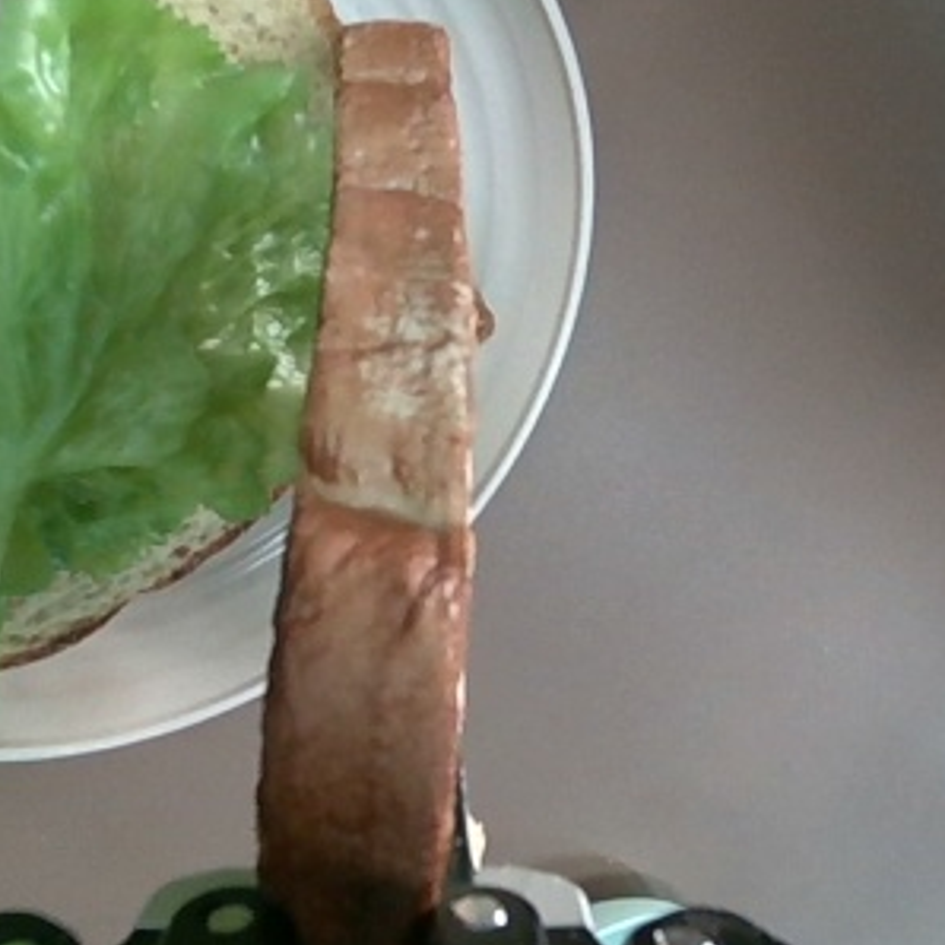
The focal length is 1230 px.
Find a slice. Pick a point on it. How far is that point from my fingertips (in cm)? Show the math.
Where the fingertips would meet: pixel (380, 820), depth ~ 16.4 cm
Slice: pixel (378, 556), depth ~ 11.2 cm
Ahead = object depth - fingertip depth = 11.2 - 16.4 = -5.2 cm
Right of the fingertips ~ 0.3 cm
Down from the fingertips ~ -4.4 cm
Straight-line distance = sqrt(ahead**2 + right**2 + down**2) = sqrt((-5.2)**2 + 0.3**2 + (-4.4)**2) = 6.8 cm
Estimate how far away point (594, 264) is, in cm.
32.2
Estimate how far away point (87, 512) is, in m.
0.194
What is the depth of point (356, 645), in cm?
11.0
